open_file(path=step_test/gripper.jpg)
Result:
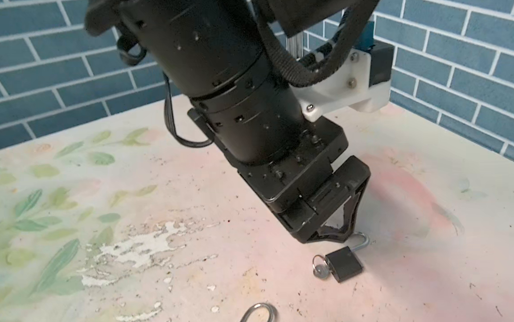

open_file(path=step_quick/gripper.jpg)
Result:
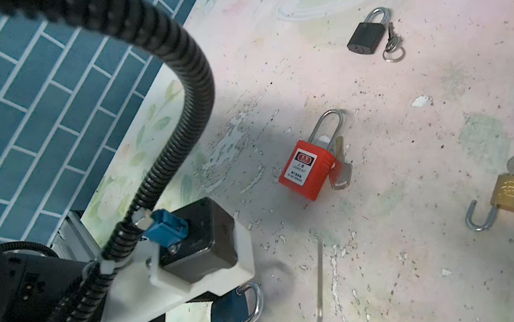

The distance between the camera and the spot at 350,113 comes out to 295 millimetres.
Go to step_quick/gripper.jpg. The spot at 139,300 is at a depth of 174 millimetres.
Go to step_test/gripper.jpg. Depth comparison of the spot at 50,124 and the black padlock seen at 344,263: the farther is the spot at 50,124.
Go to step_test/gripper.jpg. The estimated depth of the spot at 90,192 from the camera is 459 millimetres.
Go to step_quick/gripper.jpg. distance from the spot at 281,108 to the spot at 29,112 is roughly 504 millimetres
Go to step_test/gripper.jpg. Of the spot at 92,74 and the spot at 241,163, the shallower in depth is the spot at 241,163.
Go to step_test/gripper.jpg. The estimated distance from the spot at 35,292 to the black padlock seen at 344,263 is 315 millimetres.
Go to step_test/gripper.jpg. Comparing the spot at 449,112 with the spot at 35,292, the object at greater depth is the spot at 449,112.
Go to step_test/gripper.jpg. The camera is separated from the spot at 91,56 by 635 millimetres.
